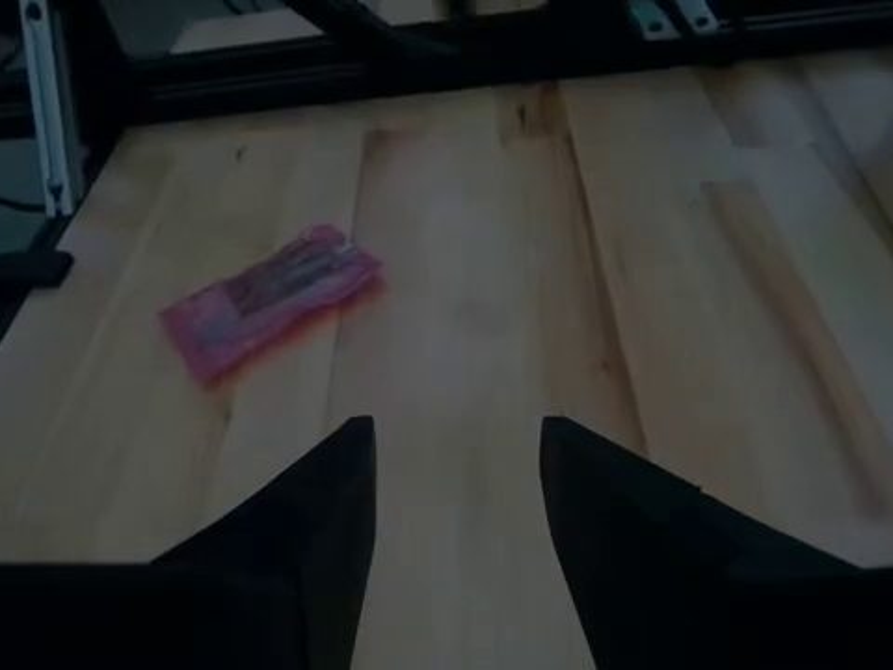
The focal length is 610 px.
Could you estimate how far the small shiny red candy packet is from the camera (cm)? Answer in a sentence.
The image puts the small shiny red candy packet at a depth of 31.6 centimeters.
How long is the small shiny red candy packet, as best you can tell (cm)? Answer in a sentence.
The true length of the small shiny red candy packet, not its pixel size, is 11.0 centimeters.
